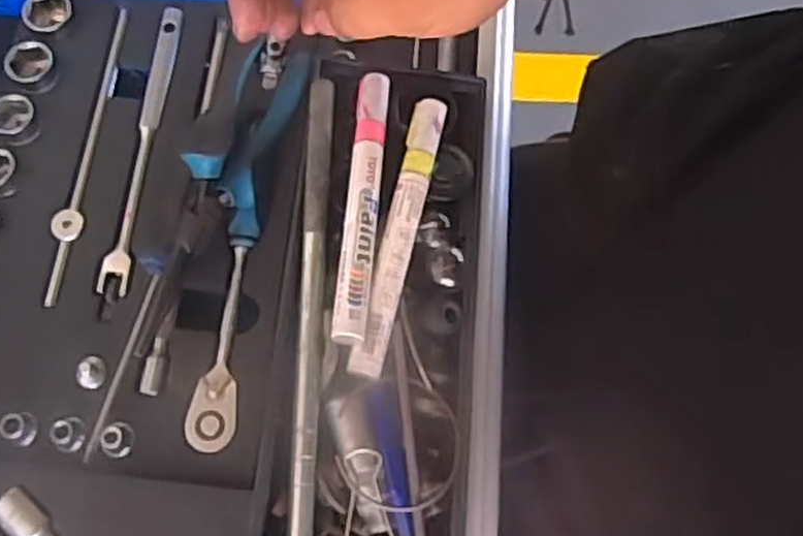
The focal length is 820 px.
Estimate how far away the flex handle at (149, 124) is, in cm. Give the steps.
Edge pixels: (180, 8), (107, 301)
Actual size ≈ 17.7 cm
Size in the image = √((180 − 107)² + (301 − 8)²) = 302 px
Depth = focal length × actual size ÷ size in the image = 820 × 17.7 ÷ 302 = 48.1 cm
